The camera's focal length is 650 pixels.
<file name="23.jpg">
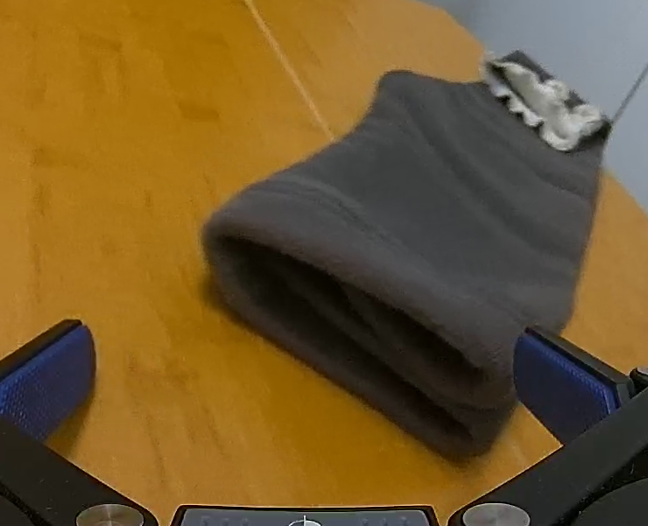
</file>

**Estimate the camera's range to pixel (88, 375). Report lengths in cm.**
14.0 centimetres.

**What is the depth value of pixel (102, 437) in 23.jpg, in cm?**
14.5 centimetres.

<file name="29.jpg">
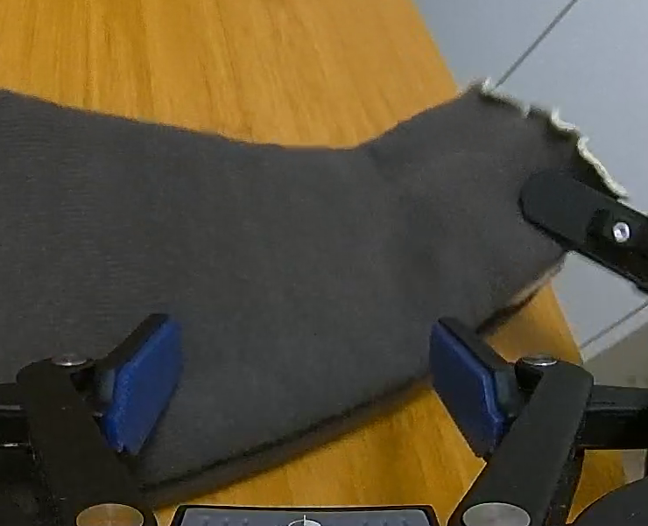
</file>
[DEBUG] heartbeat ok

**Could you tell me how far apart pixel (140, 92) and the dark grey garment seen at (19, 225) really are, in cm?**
7.9 centimetres.

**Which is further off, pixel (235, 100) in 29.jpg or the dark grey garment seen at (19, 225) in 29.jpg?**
Pixel (235, 100) in 29.jpg.

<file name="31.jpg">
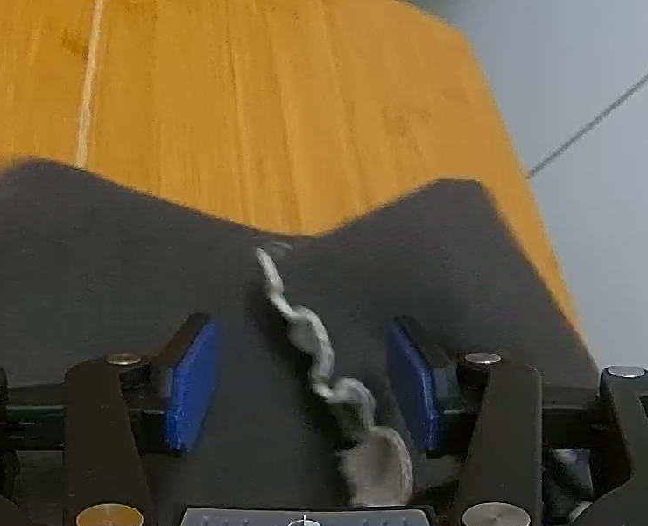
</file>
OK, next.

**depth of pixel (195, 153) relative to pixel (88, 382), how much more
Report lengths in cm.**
13.8 centimetres.

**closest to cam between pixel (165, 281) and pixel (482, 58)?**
Pixel (165, 281).

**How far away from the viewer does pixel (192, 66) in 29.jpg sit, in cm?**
24.1 centimetres.

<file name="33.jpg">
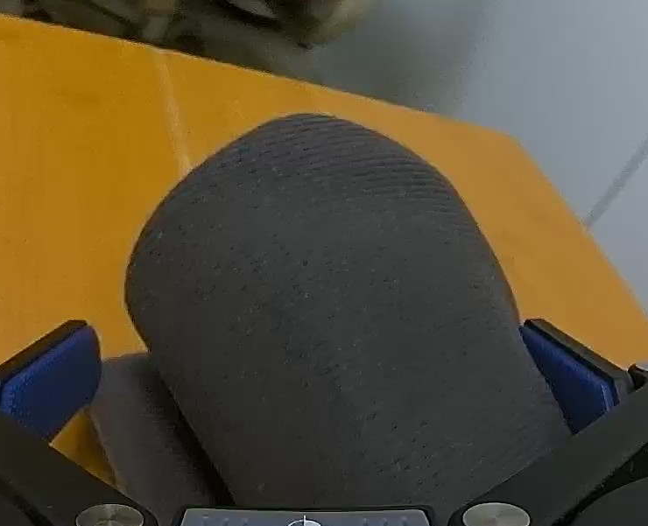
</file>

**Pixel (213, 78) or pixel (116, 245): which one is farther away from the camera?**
Pixel (213, 78).

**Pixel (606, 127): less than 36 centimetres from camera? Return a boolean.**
False

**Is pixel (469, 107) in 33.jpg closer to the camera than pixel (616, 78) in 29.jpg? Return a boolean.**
False

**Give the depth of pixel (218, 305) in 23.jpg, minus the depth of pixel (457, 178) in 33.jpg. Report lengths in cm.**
-16.6 centimetres.

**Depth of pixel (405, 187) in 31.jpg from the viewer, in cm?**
30.2 centimetres.

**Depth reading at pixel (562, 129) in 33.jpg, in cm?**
93.3 centimetres.

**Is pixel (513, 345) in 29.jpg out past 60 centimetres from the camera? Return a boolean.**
False

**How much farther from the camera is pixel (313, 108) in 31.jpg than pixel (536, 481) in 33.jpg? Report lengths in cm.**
21.5 centimetres.

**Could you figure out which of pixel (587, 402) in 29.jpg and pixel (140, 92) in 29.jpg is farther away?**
Pixel (140, 92) in 29.jpg.

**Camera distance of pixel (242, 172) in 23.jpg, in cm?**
25.5 centimetres.

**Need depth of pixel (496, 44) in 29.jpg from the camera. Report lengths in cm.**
87.6 centimetres.

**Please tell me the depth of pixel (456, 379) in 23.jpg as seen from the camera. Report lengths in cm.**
17.1 centimetres.

